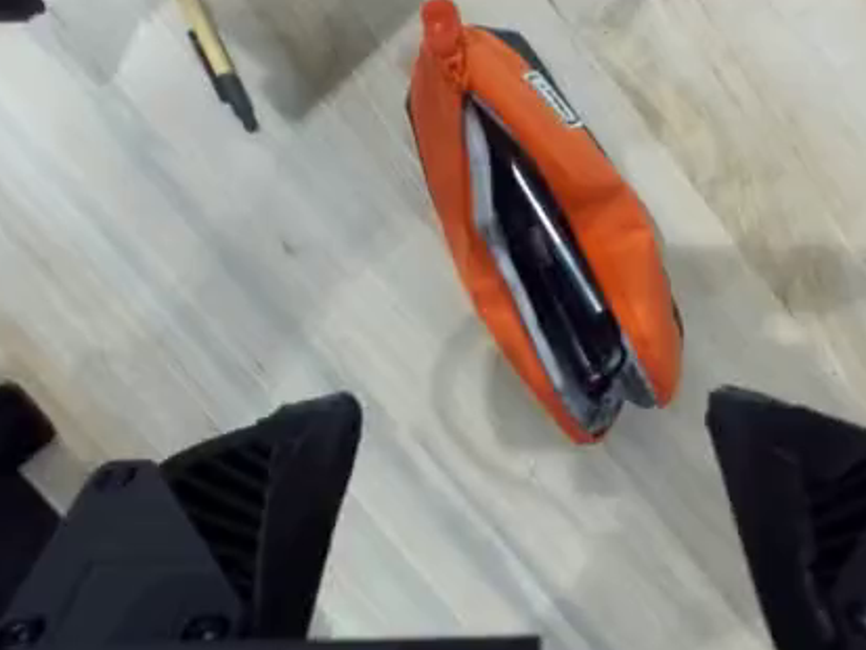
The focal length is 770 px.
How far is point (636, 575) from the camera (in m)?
0.487
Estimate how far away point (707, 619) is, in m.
0.488
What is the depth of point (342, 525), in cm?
49.5
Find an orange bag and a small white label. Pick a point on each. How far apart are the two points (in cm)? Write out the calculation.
Orange bag: pixel (546, 221), depth ≈ 40.7 cm
Small white label: pixel (535, 76), depth ≈ 40.0 cm
Offset in the image plane ≈ 7.5 cm
Depth offset = 40.7 − 40.0 = 0.7 cm
Straight-line distance = √(offset in the image plane² + depth offset²) = √(7.5² + 0.7²) = 7.5 cm
